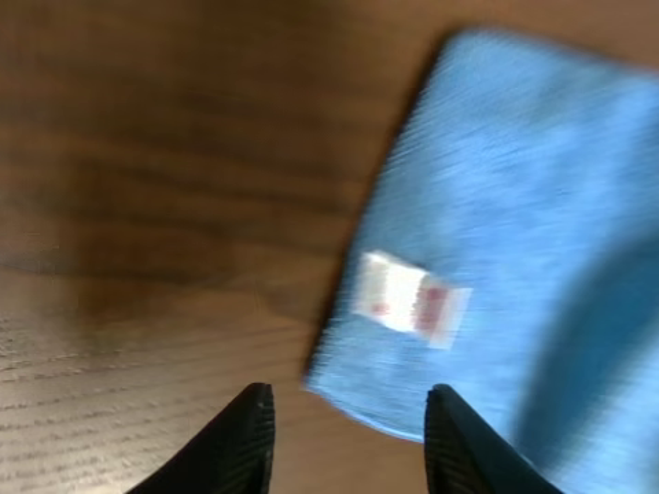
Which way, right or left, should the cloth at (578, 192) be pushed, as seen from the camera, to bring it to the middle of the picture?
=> left
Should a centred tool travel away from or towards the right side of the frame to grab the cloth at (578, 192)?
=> towards
